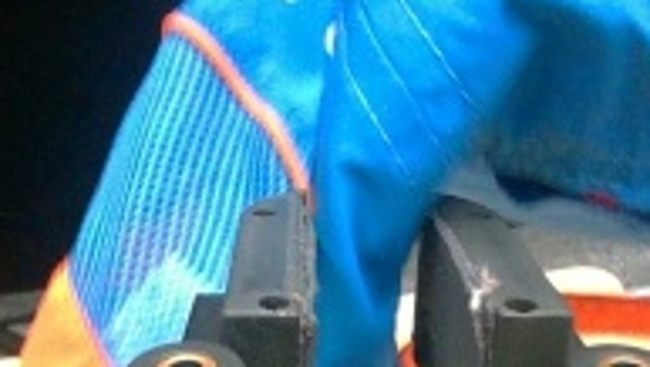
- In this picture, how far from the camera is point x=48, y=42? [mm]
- ~1274mm.
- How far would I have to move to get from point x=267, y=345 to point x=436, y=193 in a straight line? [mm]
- ~40mm.
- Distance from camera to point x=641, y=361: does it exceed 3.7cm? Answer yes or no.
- Yes.
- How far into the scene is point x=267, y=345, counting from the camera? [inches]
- ~3.0in.
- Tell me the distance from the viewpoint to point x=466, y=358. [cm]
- ~8.4cm.
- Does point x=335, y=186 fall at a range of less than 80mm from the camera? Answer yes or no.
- No.
